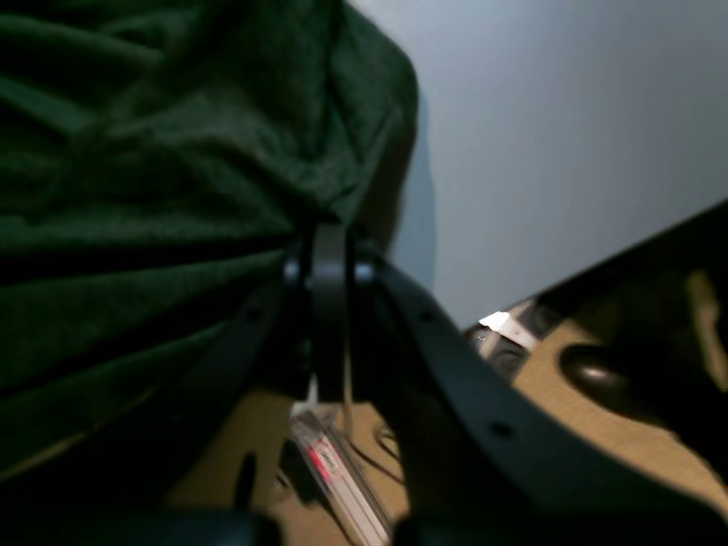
Q: Depth reading at the surface at (538, 202)?
A: I'd estimate 5.6 in.
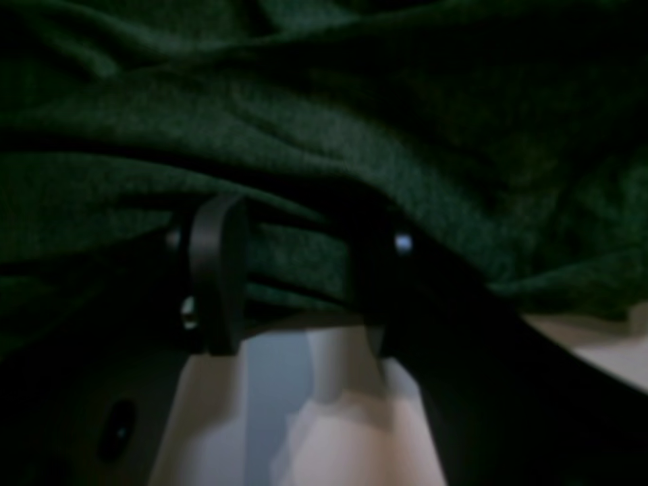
Q: Depth reading at the surface at (412, 394)?
A: I'd estimate 4.6 in.
